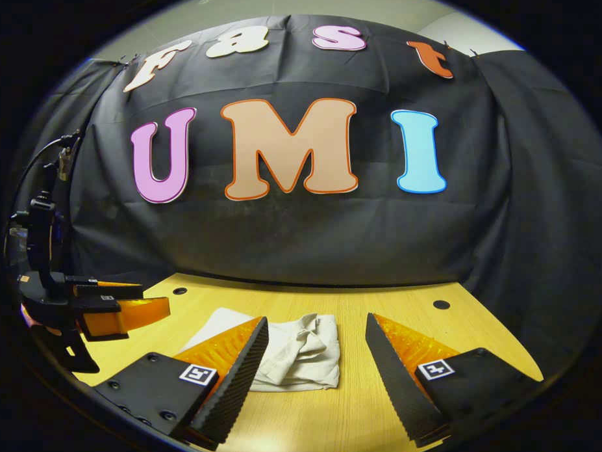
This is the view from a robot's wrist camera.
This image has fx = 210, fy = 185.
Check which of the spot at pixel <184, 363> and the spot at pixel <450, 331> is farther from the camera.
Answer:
spot at pixel <450, 331>
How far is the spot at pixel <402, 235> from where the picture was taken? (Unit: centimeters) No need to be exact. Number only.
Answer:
53
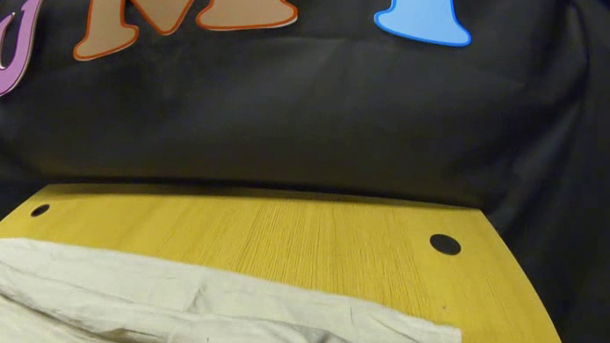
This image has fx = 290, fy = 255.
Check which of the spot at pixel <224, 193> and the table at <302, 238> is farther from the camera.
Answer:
spot at pixel <224, 193>
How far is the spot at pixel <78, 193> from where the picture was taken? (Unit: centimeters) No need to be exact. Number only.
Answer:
50
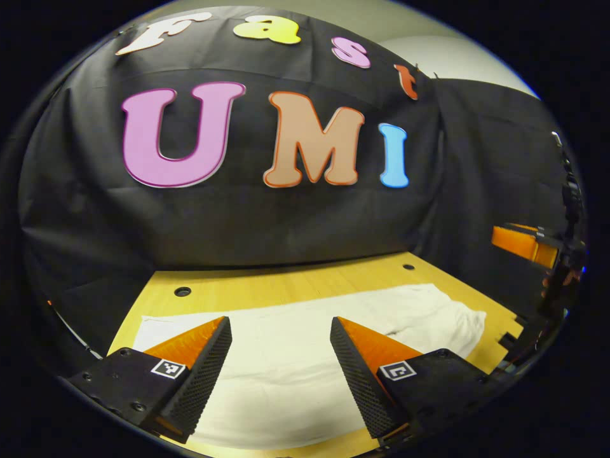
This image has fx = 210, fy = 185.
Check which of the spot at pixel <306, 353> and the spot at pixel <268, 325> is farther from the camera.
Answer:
spot at pixel <268, 325>
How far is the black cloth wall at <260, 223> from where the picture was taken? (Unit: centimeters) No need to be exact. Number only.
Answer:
56
